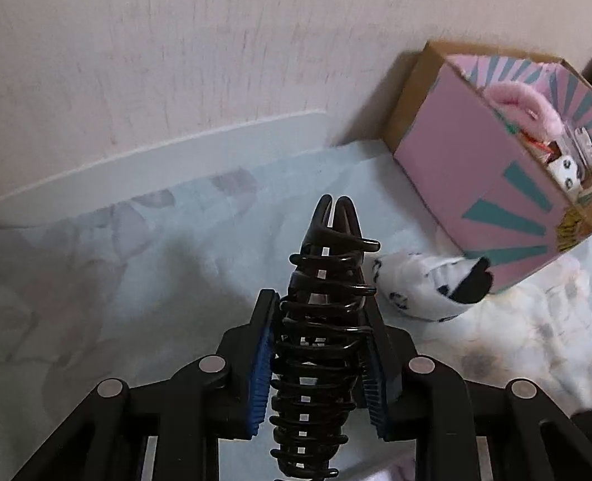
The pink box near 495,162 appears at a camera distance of 19.5 cm.
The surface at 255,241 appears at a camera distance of 23.7 cm.
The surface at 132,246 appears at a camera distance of 21.9 cm.
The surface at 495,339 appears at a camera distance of 22.6 cm.
